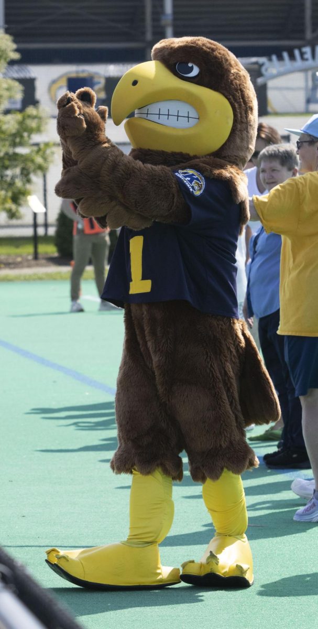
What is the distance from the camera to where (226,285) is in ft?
25.1

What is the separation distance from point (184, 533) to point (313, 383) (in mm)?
865

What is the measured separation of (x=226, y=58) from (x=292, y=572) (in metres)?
2.02

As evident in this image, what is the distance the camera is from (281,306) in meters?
9.09

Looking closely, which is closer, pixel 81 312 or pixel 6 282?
pixel 81 312

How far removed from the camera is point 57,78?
237ft

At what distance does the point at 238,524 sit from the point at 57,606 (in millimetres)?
4770

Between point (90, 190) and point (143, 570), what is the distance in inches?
55.7

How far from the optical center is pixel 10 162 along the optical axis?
4794 cm

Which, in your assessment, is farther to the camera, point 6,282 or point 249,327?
point 6,282

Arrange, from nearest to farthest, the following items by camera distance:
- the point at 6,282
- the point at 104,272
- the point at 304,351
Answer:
the point at 304,351 < the point at 104,272 < the point at 6,282

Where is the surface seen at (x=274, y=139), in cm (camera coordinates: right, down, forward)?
(80, -121, 1392)

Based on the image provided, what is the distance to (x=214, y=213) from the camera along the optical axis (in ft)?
24.2

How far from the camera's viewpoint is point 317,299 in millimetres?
8766

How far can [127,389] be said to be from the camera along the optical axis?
24.8 feet

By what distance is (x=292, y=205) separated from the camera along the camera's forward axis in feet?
26.8

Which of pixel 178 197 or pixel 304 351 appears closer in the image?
pixel 178 197

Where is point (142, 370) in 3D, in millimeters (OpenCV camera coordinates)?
(-61, 211, 7551)

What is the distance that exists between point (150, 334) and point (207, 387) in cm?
29

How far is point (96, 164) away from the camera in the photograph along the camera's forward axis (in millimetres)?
7070

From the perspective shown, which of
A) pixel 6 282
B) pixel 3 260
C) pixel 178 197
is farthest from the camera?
pixel 3 260

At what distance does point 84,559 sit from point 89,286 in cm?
2846

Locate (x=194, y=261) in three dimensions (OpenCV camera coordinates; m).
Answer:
(0.13, -0.20, 7.52)
